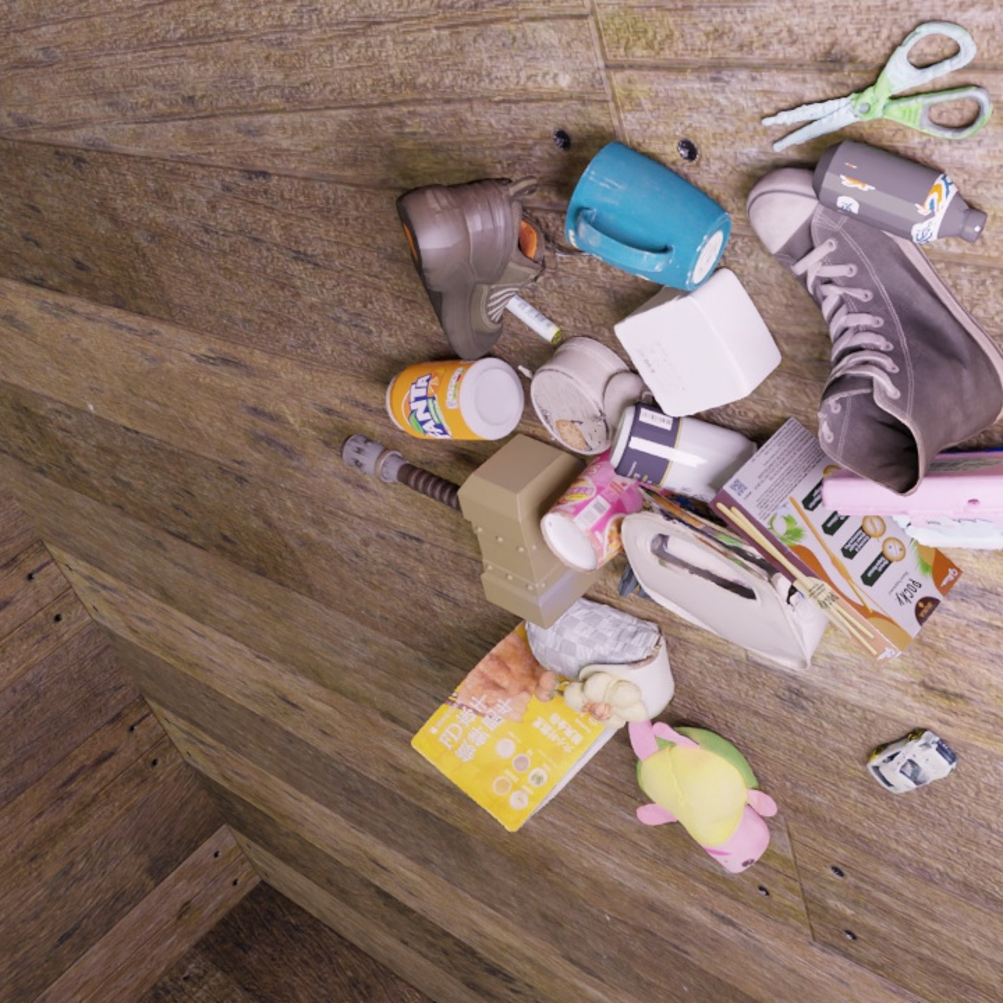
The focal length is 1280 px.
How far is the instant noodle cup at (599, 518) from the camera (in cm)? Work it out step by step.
Endpoints: (631, 479), (561, 560)
Physical size ≈ 10.1 cm
Size in the image = sqrt((631 - 561)^2 + (560 - 479)^2) = 107 px
Distance from the camera = focal length * physical size / size in the image = 1280 * 10.1 / 107 = 120.8 cm
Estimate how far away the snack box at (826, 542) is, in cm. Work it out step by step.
Endpoints: (750, 457), (927, 621)
Physical size ≈ 19.2 cm
Size in the image = sqrt((927 - 750)^2 + (621 - 457)^2) = 241 px
Distance from the camera = focal length * physical size / size in the image = 1280 * 19.2 / 241 = 102.0 cm
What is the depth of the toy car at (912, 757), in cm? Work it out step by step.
Endpoints: (876, 782), (950, 746)
Physical size ≈ 7.8 cm
Size in the image = sqrt((950 - 876)^2 + (782 - 746)^2) = 82 px
Distance from the camera = focal length * physical size / size in the image = 1280 * 7.8 / 82 = 121.8 cm
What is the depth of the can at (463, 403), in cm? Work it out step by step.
Endpoints: (385, 398), (524, 398)
Physical size ≈ 14.0 cm
Size in the image = 524 - 385 = 139 px
Distance from the camera = focal length * physical size / size in the image = 1280 * 14.0 / 139 = 128.9 cm
